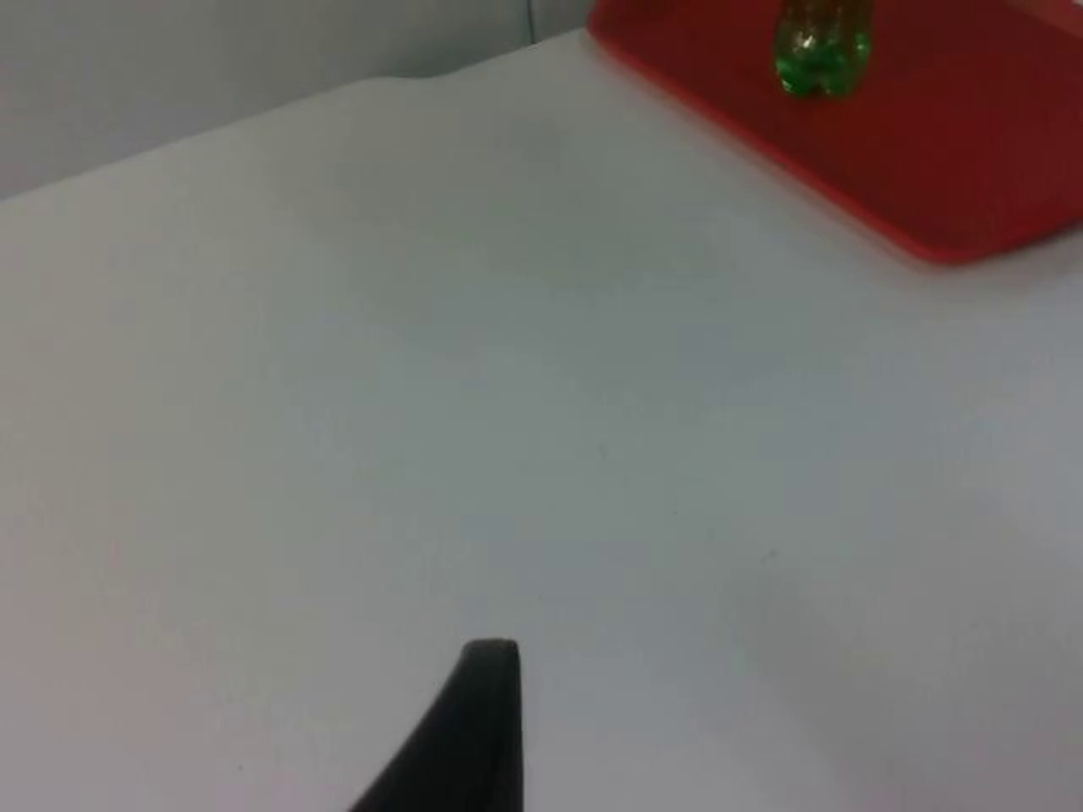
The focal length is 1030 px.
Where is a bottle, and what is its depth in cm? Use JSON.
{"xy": [824, 48], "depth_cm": 64.6}
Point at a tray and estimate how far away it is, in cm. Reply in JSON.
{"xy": [948, 153], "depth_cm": 62.5}
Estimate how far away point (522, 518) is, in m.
0.48
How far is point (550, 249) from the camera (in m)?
0.60
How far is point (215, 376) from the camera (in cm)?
56.0
